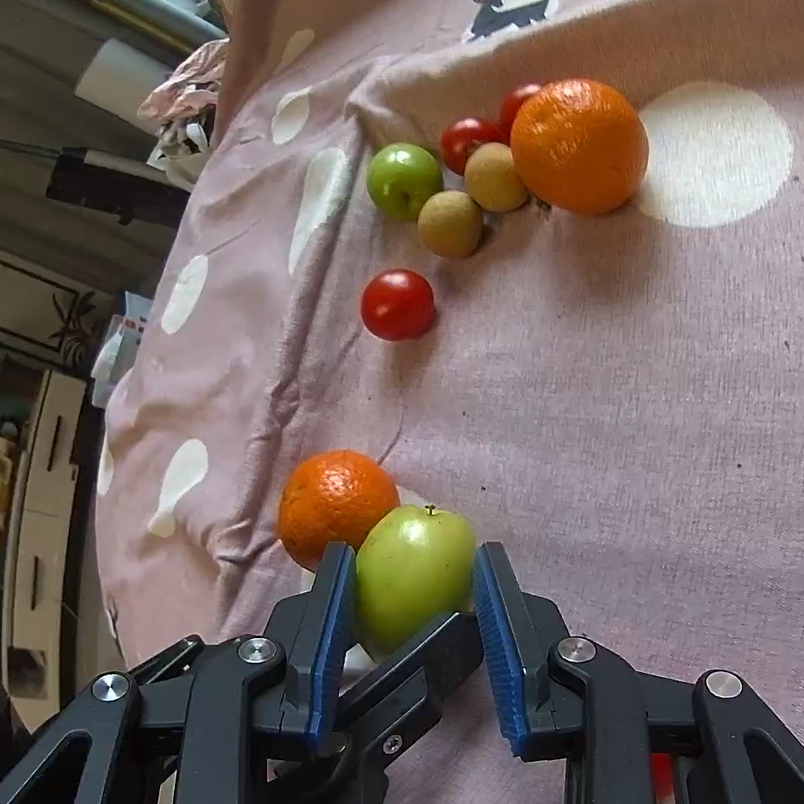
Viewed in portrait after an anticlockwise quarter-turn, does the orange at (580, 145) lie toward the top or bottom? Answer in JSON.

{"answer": "top"}

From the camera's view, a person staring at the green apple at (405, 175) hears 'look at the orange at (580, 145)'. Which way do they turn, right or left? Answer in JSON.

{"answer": "right"}

